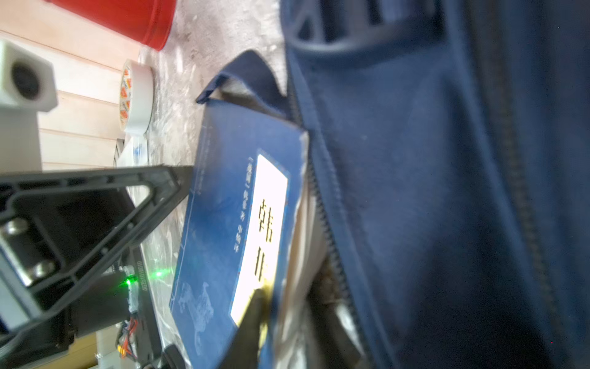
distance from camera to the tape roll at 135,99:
0.262 metres.
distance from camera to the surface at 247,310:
0.078 metres.
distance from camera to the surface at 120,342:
0.282 metres.
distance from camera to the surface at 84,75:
0.368 metres.
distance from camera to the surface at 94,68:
0.369 metres.
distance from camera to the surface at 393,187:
0.065 metres.
